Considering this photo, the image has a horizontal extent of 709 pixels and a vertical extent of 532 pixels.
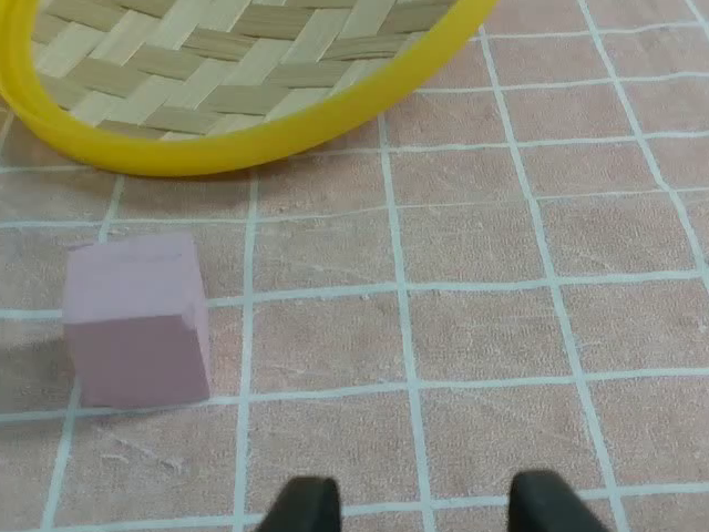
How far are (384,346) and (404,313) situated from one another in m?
0.01

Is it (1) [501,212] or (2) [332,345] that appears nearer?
(2) [332,345]

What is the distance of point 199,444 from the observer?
271 mm

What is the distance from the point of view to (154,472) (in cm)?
26.4

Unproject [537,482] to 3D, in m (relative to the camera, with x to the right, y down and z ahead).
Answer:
(0.020, 0.024, 0.110)

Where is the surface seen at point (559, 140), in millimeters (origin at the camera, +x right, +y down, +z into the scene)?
(76, -47, 372)

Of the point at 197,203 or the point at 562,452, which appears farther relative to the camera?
the point at 197,203

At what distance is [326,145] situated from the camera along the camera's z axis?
37.3cm

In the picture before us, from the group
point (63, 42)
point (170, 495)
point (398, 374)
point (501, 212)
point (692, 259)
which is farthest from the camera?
point (63, 42)

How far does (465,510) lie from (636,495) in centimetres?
4.3

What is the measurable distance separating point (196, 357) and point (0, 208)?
0.12 meters

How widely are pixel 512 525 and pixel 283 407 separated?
0.569 ft

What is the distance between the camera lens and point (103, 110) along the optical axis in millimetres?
391

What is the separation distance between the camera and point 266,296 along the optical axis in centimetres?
31.3

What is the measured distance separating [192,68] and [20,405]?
169 millimetres

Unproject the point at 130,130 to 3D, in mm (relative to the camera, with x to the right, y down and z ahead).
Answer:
(-83, -50, 378)

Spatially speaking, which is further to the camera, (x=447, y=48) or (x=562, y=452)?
(x=447, y=48)

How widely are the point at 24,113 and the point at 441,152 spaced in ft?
0.50

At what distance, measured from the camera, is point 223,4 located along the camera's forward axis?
42.6 cm

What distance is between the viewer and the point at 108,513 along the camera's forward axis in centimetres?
25.6

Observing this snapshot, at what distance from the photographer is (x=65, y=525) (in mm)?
253

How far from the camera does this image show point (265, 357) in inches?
11.58

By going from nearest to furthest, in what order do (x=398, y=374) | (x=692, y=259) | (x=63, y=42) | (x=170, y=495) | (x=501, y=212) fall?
(x=170, y=495) → (x=398, y=374) → (x=692, y=259) → (x=501, y=212) → (x=63, y=42)
